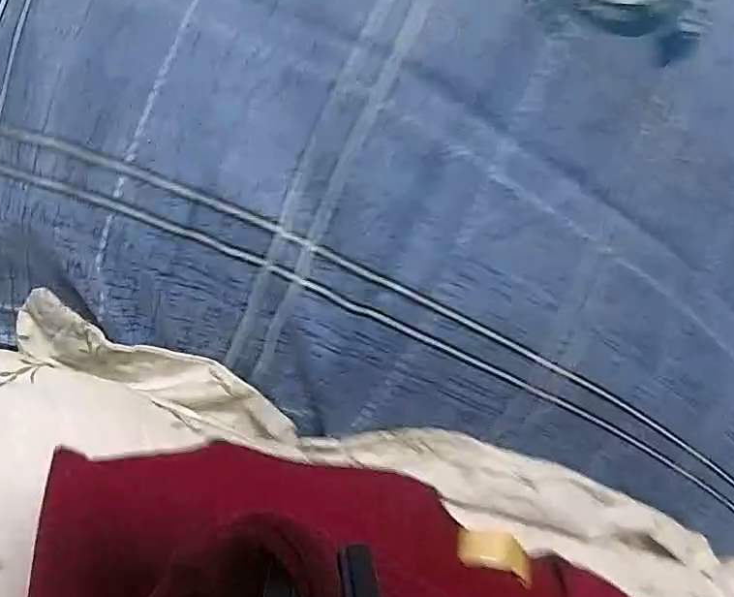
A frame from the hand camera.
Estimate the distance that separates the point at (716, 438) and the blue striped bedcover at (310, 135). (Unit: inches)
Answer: Approx. 13.0 inches.
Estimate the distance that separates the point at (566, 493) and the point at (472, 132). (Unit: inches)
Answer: Approx. 7.8 inches.
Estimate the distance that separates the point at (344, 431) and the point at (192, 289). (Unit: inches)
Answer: Approx. 4.4 inches.
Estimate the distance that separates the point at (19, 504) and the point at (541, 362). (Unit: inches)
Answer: Approx. 10.3 inches.
